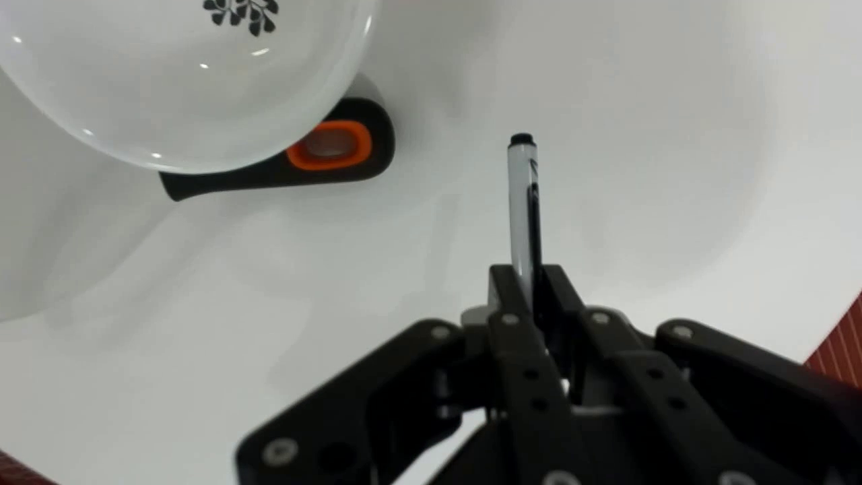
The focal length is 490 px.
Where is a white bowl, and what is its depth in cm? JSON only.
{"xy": [155, 88], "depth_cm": 20.4}
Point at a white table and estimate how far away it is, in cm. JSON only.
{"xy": [640, 168], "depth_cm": 23.5}
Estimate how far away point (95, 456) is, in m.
0.306
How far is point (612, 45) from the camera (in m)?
0.217
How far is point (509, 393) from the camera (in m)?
0.091
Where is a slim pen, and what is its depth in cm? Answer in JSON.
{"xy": [522, 202], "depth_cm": 16.4}
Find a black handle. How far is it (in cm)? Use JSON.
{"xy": [269, 174], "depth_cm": 22.3}
